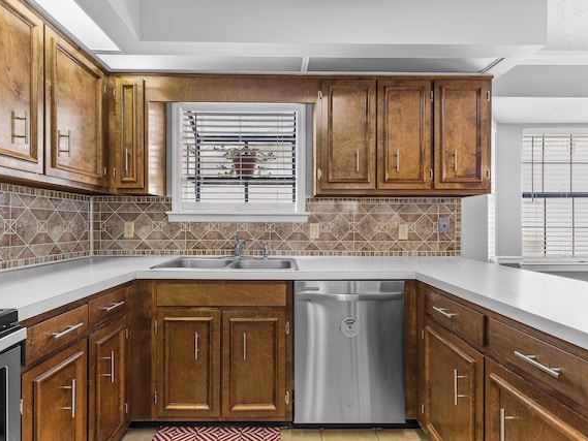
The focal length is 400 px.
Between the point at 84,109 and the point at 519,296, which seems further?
the point at 84,109

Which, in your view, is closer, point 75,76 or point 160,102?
point 75,76

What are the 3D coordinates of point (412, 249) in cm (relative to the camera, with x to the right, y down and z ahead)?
(85, 21, 291)

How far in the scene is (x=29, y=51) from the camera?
5.51 feet

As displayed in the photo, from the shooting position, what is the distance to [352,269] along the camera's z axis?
223 centimetres

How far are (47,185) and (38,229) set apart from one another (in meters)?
0.39

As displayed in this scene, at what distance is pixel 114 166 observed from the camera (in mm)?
2475

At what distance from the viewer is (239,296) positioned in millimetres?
2169

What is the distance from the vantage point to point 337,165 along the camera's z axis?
2.53 m

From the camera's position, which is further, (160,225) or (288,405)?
(160,225)

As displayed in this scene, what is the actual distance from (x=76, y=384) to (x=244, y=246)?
4.63 feet

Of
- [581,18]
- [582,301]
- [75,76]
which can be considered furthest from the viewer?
[581,18]

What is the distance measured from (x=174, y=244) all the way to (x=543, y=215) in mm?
3248

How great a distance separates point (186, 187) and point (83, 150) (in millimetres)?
844

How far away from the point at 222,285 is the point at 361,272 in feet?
2.47

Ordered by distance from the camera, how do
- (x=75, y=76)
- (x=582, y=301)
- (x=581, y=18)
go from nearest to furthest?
(x=582, y=301)
(x=75, y=76)
(x=581, y=18)

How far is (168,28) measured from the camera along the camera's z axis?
2072 millimetres

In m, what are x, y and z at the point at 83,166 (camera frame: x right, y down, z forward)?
(-1.15, -0.29, 2.16)

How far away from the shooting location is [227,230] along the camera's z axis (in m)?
2.84

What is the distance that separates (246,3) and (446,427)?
7.51 ft

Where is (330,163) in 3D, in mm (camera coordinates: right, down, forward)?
(226, -357, 2524)

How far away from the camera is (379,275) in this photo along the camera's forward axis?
2.18 m

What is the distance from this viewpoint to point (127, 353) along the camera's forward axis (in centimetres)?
208
